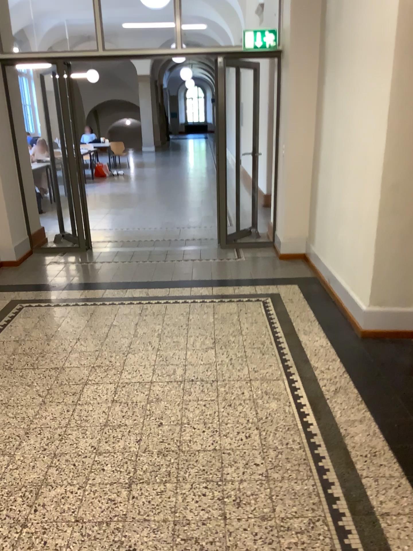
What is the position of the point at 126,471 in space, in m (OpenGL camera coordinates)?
(-0.36, -0.92, -2.09)

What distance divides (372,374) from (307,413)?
59cm

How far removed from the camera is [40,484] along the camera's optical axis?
203cm

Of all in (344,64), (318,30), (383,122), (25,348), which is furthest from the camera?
(318,30)

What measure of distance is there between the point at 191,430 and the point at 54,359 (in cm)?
121

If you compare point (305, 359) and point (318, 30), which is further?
point (318, 30)

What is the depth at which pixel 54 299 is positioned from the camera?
4105 mm

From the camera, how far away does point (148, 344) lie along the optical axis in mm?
3266

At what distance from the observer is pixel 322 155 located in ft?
14.8

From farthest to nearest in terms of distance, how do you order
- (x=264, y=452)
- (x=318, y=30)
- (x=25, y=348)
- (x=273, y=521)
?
(x=318, y=30) > (x=25, y=348) > (x=264, y=452) > (x=273, y=521)

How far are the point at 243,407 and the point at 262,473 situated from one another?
20.2 inches

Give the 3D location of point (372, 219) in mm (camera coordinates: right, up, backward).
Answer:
(1106, 331, -3039)

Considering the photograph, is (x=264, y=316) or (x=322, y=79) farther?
(x=322, y=79)

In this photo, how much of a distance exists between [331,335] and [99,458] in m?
1.86

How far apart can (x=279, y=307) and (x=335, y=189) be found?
1.14 meters

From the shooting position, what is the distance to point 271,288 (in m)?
4.27

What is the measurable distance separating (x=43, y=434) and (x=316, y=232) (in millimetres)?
3351

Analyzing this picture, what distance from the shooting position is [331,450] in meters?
2.19

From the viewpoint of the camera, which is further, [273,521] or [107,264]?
[107,264]

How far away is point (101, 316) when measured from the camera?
12.3 ft

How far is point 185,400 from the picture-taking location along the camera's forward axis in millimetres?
2613

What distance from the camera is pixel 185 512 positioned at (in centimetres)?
187

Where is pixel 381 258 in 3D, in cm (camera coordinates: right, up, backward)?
(119, 8, -310)
